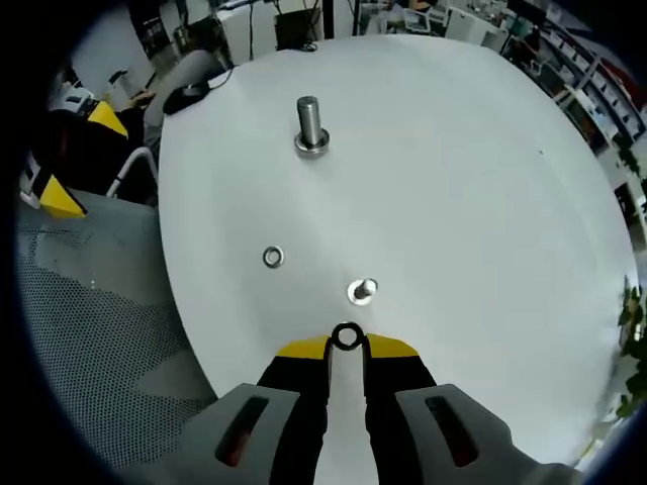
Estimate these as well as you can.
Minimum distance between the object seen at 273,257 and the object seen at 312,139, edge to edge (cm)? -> 9.7
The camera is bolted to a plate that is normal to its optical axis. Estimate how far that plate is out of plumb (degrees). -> 72
